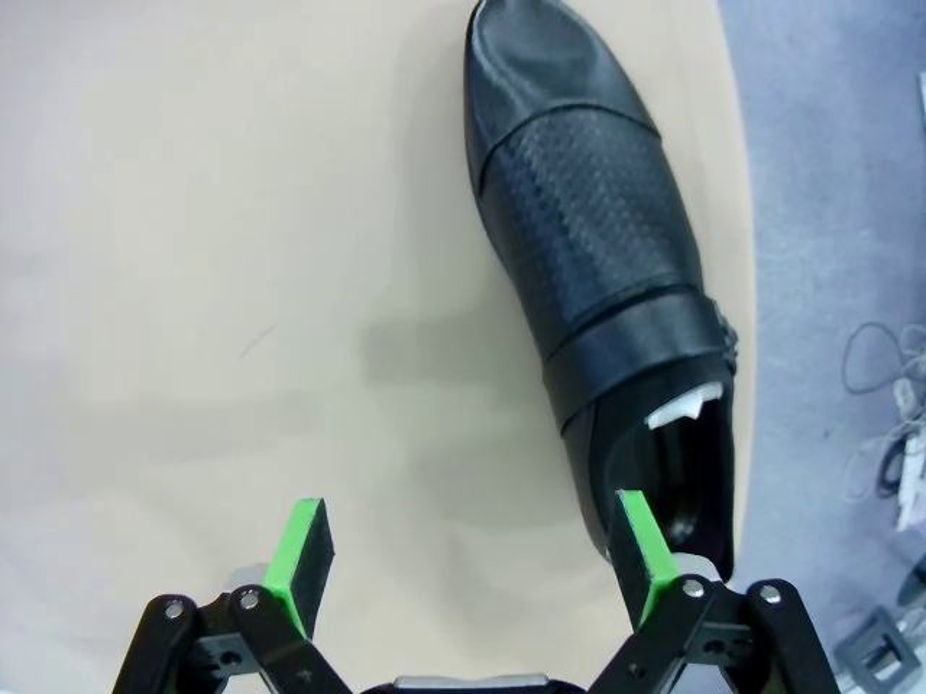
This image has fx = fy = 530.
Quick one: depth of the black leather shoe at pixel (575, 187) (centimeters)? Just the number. 18.3
